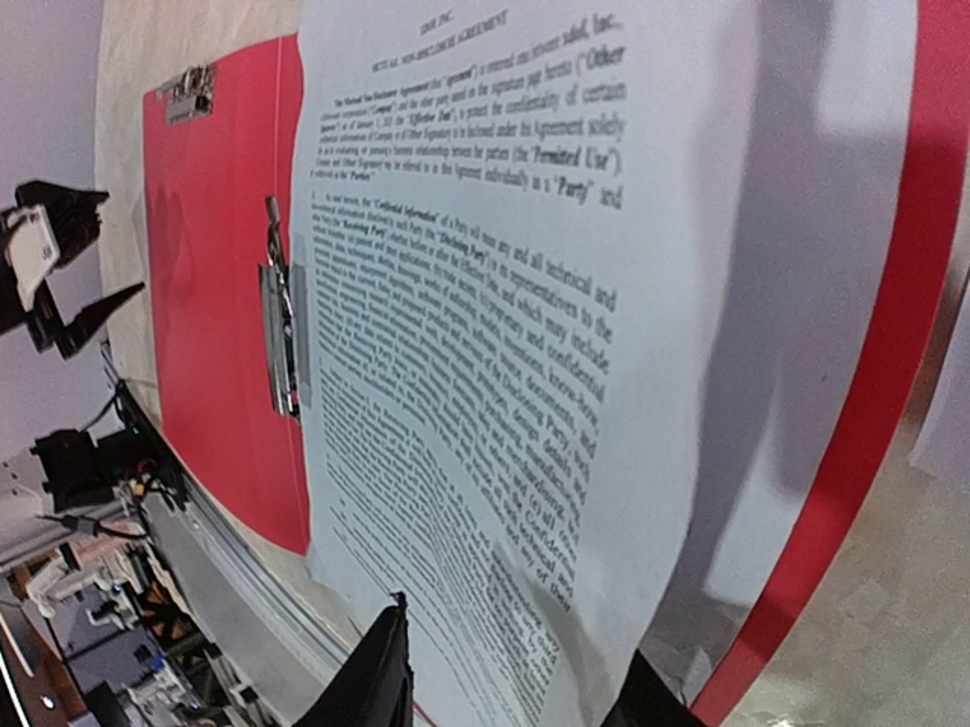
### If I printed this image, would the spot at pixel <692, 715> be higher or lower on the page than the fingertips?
In the image, the spot at pixel <692, 715> appears lower than the fingertips.

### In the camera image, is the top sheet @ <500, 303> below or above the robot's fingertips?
The top sheet @ <500, 303> appears above the robot's fingertips in the camera image.

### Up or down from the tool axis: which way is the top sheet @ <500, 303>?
Shift up.

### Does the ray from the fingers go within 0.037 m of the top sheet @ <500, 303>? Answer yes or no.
No

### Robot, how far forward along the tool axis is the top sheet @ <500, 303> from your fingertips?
0.056 m along the approach axis.

